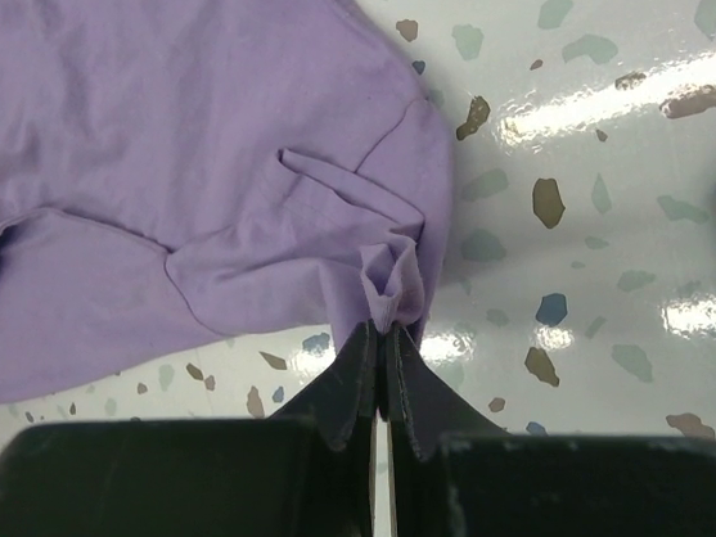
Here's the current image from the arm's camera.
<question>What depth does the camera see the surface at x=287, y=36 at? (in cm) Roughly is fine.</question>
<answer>24 centimetres or so.</answer>
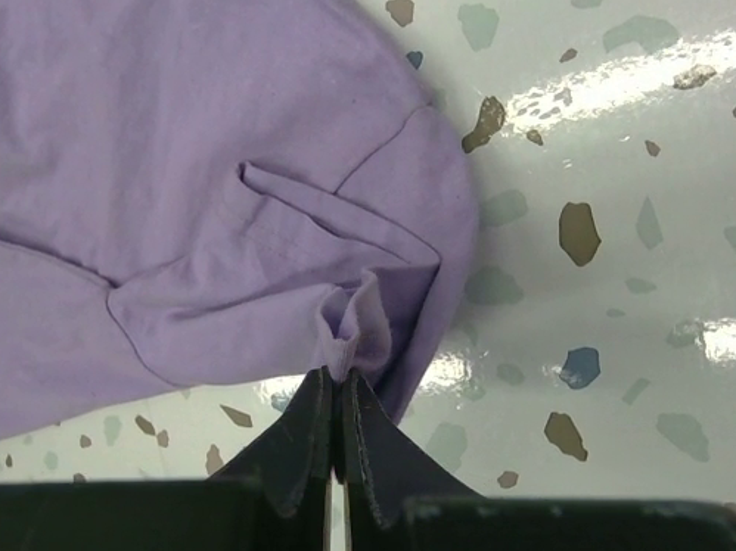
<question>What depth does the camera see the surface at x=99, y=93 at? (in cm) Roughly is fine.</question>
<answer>26 centimetres or so.</answer>
